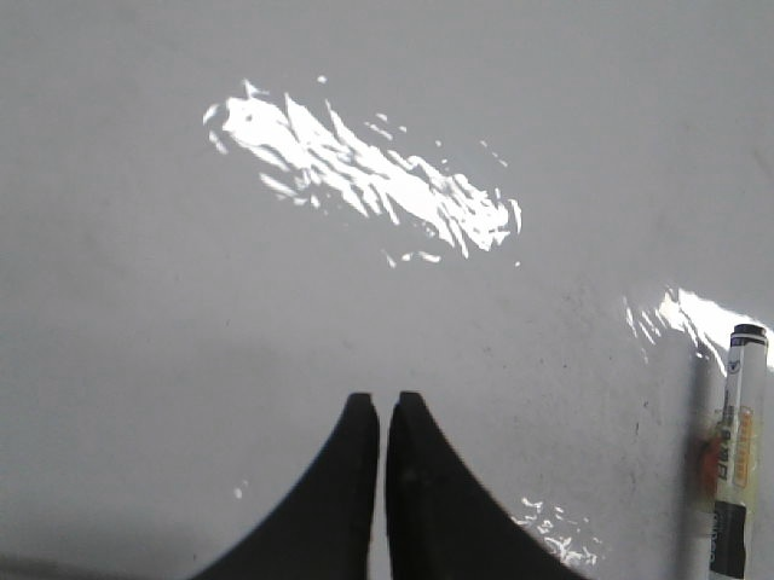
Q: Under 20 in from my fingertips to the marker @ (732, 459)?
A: Yes.
